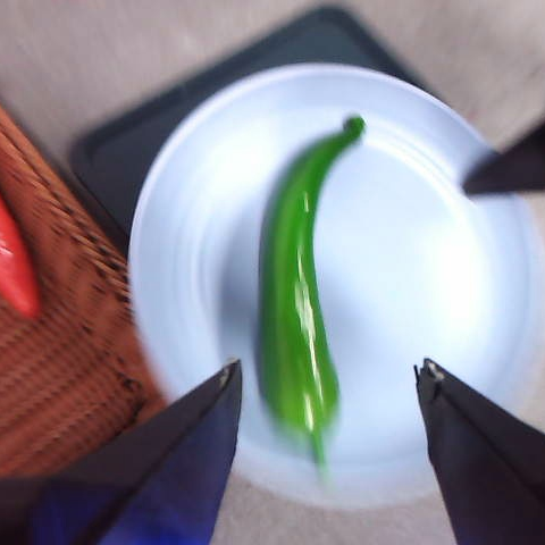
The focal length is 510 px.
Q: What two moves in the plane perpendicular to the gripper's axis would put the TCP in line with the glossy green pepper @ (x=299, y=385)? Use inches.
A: 0.6 inches to the left, then 2.0 inches down
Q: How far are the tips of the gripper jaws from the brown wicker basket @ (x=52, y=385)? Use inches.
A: 9.5 inches
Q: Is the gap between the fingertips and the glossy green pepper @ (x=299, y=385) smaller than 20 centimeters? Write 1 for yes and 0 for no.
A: 1
